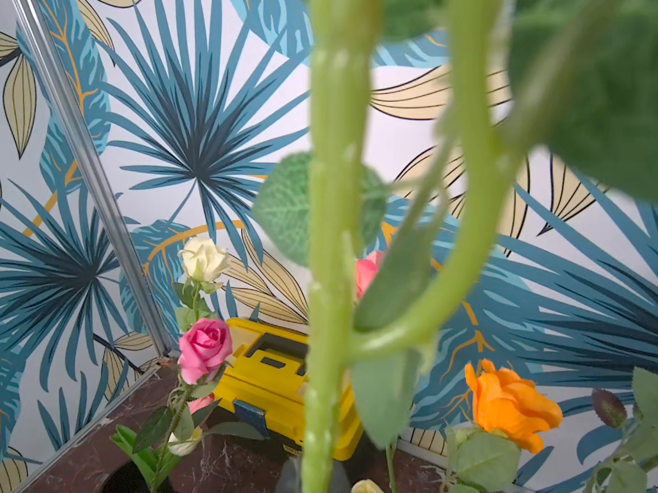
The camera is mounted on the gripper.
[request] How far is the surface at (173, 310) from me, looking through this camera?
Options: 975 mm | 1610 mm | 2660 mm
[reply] 975 mm
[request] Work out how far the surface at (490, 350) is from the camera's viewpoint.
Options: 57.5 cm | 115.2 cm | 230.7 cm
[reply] 57.5 cm
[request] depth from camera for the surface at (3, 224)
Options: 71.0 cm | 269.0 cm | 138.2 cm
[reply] 71.0 cm
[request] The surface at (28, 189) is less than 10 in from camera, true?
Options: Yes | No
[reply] No
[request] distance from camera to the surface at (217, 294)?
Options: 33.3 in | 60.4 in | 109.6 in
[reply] 33.3 in
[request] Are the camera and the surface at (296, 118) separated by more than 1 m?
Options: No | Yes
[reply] No
